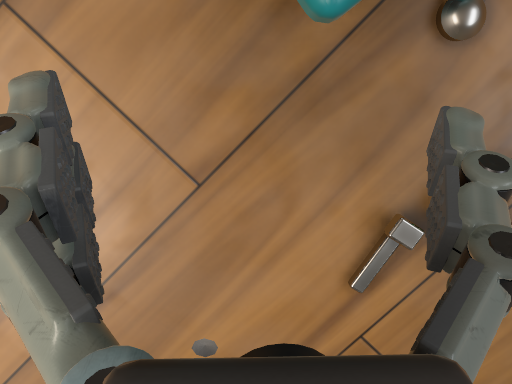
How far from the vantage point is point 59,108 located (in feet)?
0.40

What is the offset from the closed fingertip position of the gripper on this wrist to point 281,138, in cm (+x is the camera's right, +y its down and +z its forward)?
(1.4, -1.0, 9.9)

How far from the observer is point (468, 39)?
0.23 meters

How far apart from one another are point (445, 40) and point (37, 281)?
23.4 centimetres

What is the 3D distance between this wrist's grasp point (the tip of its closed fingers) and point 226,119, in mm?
100

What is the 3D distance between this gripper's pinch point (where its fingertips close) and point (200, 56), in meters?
0.11

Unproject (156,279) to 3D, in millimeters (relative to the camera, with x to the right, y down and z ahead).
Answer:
(-61, 53, 262)

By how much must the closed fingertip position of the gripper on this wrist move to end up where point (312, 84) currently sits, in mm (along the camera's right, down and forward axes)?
(31, -39, 93)

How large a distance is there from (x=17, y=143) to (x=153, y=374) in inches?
3.37

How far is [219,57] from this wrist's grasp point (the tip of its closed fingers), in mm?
104

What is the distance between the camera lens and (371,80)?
237 mm

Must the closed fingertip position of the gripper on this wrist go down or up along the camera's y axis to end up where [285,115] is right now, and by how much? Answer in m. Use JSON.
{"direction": "up", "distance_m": 0.022}

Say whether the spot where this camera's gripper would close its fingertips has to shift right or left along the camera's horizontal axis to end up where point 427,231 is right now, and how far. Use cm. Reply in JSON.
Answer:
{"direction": "right", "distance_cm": 4.7}

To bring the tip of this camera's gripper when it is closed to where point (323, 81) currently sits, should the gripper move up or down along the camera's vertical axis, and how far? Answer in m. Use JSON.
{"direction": "up", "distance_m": 0.040}

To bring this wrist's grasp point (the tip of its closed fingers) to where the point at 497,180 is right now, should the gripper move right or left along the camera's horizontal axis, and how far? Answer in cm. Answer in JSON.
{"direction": "right", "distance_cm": 6.2}

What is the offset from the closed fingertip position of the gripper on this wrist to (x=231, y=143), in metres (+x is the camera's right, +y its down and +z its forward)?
(-0.014, -0.007, 0.099)

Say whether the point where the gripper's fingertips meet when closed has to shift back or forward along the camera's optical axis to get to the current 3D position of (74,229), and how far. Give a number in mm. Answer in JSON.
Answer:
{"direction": "back", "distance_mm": 44}

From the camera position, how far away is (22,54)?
0.23 meters

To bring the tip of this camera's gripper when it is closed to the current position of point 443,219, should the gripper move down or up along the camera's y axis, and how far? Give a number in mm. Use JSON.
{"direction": "down", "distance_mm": 27}

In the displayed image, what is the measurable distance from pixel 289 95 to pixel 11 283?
0.19m
